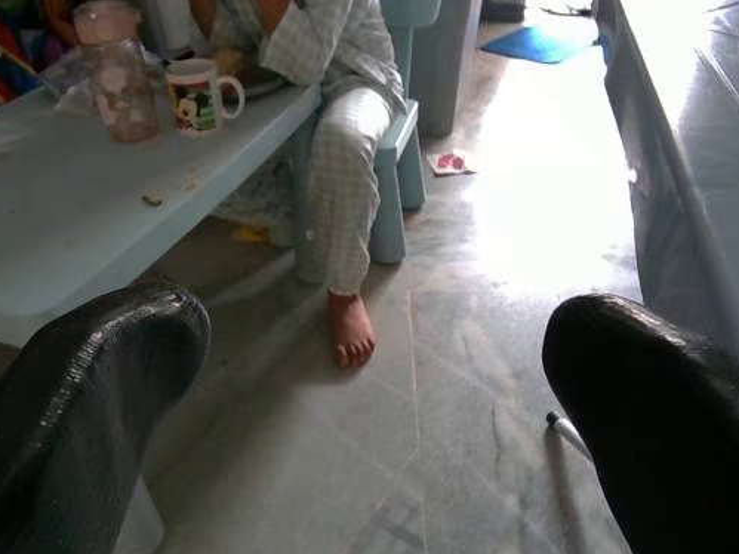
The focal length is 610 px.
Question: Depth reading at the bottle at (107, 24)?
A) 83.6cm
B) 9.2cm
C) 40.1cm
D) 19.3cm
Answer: A

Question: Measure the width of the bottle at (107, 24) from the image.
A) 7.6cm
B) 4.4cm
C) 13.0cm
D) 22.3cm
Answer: A

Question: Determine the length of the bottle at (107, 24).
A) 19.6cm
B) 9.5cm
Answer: A

